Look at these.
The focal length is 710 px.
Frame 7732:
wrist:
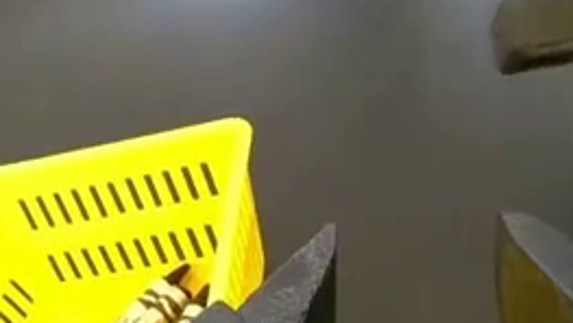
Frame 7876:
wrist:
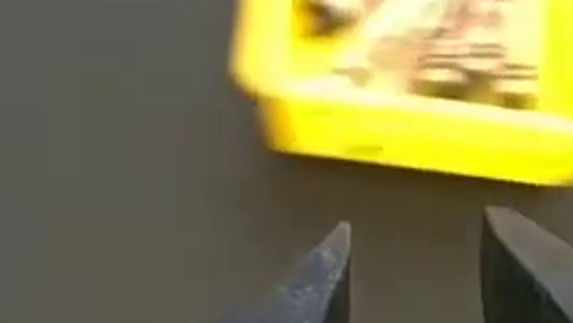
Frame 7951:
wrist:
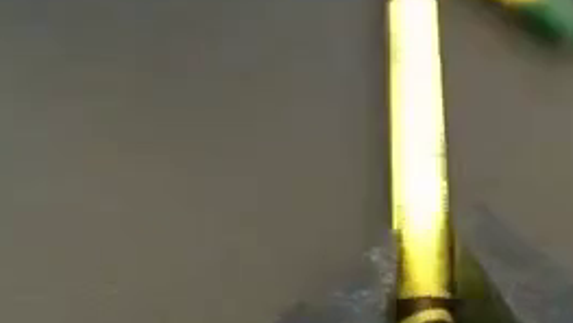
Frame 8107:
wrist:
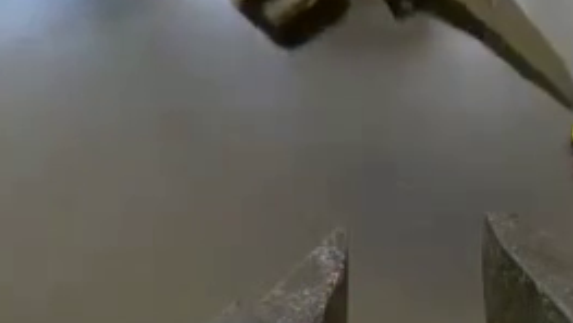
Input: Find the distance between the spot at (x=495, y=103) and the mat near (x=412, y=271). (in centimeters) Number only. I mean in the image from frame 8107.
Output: 9.9
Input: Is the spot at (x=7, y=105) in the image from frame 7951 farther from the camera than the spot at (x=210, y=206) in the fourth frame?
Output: no
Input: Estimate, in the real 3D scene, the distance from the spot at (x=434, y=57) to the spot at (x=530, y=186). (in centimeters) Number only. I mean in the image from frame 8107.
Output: 10.1
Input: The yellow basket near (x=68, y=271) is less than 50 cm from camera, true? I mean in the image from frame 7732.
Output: yes
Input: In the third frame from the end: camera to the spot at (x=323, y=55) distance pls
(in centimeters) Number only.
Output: 22.4
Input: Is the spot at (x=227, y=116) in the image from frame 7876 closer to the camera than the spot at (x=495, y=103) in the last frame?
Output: yes
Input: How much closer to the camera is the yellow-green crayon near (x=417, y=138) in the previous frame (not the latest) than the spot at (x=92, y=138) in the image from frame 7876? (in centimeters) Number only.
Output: 10.1
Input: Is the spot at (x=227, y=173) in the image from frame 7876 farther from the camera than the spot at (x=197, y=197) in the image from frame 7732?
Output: no
